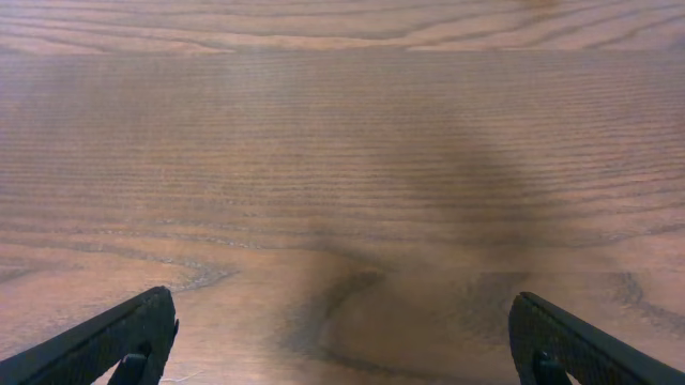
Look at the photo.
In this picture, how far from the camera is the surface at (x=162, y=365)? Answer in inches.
3.5 inches

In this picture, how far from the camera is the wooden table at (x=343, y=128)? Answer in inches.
9.4 inches

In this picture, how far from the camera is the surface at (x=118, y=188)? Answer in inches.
8.6 inches

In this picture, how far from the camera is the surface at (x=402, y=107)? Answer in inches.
9.7 inches

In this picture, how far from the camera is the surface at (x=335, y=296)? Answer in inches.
7.2 inches

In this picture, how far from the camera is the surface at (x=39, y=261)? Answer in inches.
7.7 inches

